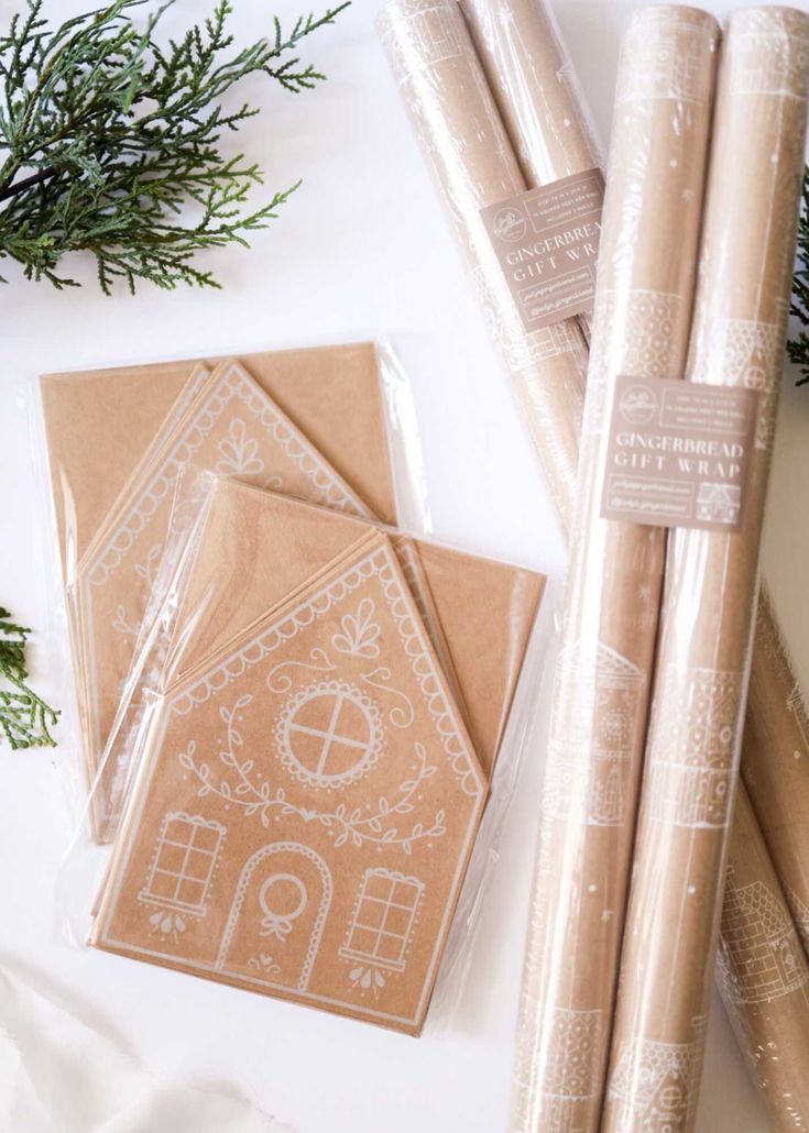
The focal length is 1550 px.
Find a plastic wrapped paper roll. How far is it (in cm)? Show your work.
Pixel: (614, 576)
Endpoints: (550, 1124), (669, 6)
Span in pixels = √((669 - 550)² + (1124 - 6)²) = 1124 px
Physical span ≈ 43.5 cm
Depth = focal length · physical span / span in pixels = 1550 · 43.5 / 1124 = 60.0 cm
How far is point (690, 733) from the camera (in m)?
0.59
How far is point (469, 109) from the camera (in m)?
0.66
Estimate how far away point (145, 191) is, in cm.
68.4
